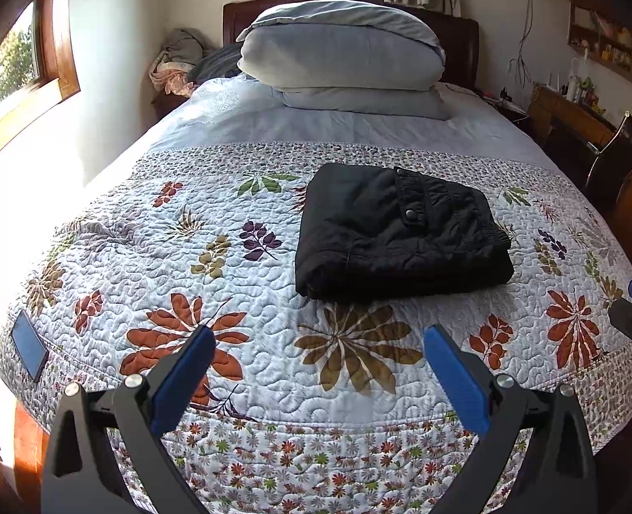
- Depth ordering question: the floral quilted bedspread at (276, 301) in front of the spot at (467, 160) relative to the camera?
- yes
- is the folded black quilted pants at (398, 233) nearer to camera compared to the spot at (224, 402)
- no
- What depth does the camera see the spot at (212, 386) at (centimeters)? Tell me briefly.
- Somewhere near 24.6 centimetres.
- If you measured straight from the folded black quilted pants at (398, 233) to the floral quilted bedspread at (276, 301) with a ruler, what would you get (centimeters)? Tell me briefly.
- approx 18.3 centimetres
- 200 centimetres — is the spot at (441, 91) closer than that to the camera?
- yes
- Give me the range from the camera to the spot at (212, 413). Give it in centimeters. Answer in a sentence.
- That's 22.6 centimetres.
